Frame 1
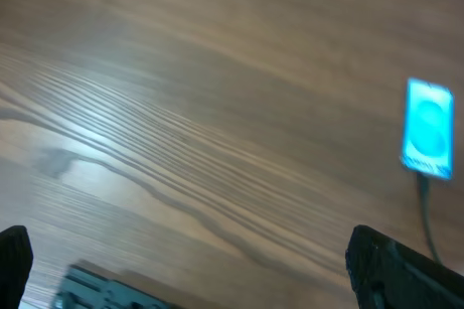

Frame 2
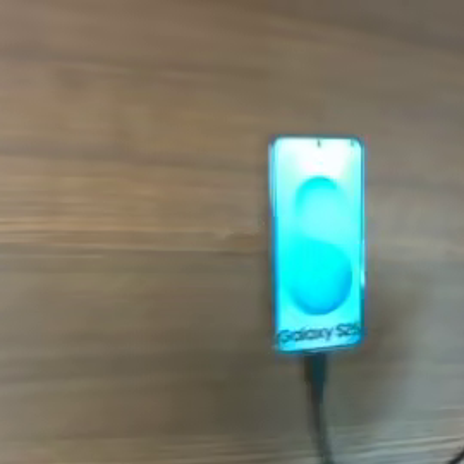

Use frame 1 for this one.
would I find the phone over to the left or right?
right

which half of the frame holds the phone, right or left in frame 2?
right

